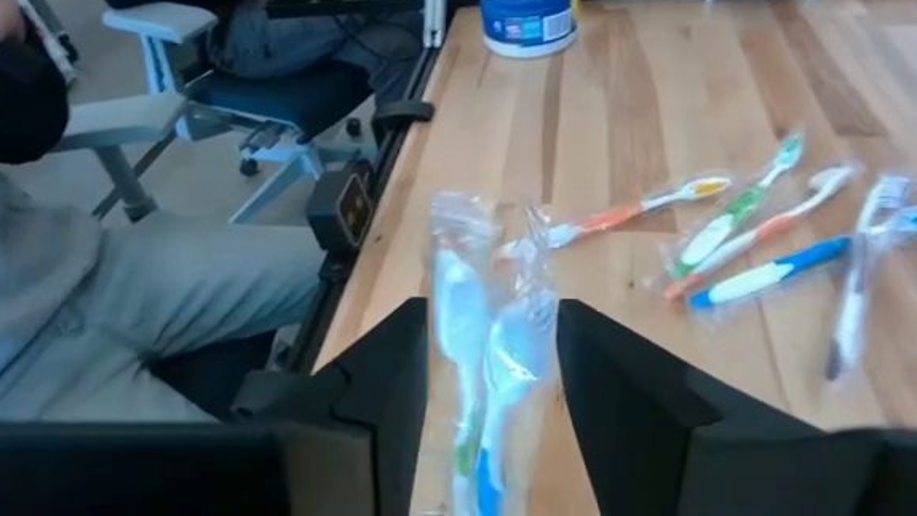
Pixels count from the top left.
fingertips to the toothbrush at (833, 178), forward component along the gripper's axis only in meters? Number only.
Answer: 0.277
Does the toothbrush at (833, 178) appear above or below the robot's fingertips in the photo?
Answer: above
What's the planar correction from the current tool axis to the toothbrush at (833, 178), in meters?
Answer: 0.278 right, 0.042 down
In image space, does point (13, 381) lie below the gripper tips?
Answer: yes
